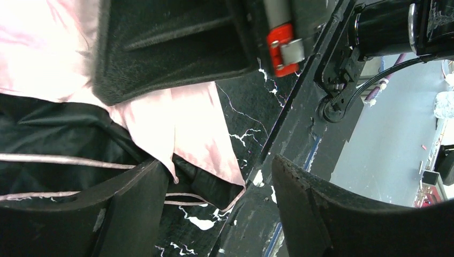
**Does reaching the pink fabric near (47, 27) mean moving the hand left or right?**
Left

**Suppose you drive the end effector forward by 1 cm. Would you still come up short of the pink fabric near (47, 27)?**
Yep

